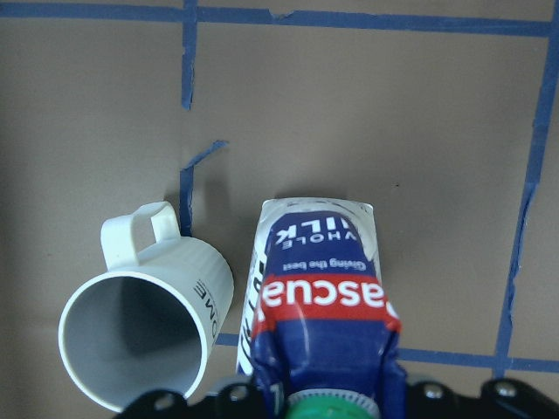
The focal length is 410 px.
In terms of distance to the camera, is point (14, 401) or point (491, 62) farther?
point (14, 401)

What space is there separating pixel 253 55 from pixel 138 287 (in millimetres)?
185

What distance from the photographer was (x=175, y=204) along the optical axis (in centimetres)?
30.4

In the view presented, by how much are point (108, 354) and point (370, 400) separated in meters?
0.20

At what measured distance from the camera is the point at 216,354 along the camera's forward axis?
32.5 cm

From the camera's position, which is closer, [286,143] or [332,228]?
[332,228]

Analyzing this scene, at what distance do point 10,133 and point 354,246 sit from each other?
278 mm

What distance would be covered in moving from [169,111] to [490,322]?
28.4 centimetres

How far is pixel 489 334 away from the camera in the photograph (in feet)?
1.00

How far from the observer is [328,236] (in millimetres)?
177

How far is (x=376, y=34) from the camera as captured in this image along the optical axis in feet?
0.90

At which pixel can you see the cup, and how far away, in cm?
[143,337], 28.3 cm

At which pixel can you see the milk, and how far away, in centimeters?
(320, 296), 14.5 centimeters

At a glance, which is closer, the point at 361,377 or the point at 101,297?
the point at 361,377

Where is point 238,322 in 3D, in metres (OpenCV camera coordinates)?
(-0.033, 0.089, 0.319)

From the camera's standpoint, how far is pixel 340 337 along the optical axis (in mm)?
136

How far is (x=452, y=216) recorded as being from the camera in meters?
0.29

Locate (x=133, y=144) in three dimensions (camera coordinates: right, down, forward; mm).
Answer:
(-109, -48, 298)

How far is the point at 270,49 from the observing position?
0.918 ft
